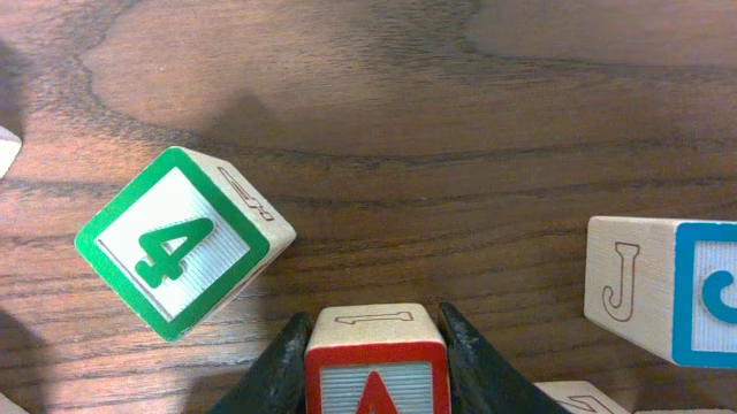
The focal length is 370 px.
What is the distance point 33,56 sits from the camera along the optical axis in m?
0.11

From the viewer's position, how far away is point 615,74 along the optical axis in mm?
109

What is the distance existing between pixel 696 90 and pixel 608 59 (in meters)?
0.03

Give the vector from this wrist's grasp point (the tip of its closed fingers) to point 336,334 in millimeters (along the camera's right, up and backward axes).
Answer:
(-6, 6, 12)

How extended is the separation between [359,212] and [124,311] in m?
0.07

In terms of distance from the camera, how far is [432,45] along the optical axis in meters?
0.11

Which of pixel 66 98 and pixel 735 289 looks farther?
pixel 66 98

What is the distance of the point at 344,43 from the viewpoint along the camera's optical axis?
10.8cm

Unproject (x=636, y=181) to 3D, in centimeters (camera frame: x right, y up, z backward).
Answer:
(8.0, 0.7, -10.9)

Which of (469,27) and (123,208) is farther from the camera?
(469,27)

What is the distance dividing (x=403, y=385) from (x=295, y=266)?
0.152ft

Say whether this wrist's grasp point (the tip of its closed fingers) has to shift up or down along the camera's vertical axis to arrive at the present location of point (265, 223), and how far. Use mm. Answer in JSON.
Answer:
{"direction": "up", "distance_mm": 31}

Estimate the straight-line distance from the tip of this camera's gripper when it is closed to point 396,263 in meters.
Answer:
0.02

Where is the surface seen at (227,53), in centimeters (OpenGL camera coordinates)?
(-4.0, 4.4, -10.7)

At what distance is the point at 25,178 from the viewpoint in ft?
0.35

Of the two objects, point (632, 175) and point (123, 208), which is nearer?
point (123, 208)

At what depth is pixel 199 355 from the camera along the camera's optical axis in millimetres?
106

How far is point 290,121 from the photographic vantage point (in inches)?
4.23

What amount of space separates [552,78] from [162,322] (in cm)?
11.9

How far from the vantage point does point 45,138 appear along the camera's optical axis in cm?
10.6

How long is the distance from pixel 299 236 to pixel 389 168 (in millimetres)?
32

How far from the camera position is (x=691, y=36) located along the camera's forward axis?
0.360 ft

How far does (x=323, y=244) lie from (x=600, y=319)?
7.8 cm

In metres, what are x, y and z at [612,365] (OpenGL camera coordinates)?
(0.072, -0.047, -0.108)

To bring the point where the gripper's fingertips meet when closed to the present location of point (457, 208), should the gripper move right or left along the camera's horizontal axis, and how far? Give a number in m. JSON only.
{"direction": "right", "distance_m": 0.027}
